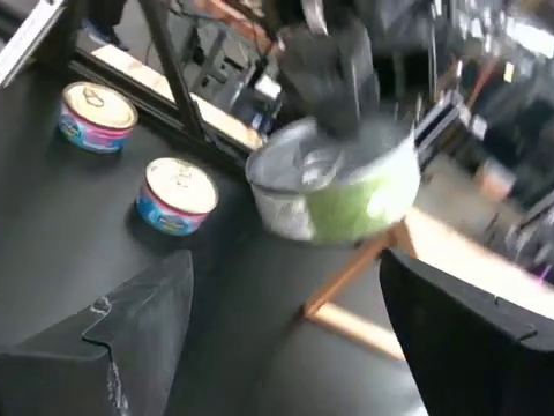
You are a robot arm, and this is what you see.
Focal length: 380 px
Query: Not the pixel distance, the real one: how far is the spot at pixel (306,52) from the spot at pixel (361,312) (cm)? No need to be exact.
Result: ~37 centimetres
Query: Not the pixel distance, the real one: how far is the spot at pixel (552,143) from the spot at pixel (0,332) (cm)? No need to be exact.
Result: ~428 centimetres
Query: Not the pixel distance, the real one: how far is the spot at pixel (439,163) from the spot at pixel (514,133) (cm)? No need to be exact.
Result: ~70 centimetres
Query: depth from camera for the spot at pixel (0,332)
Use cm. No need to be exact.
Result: ~25 centimetres
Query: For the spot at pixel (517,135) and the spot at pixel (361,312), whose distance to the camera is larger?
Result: the spot at pixel (517,135)
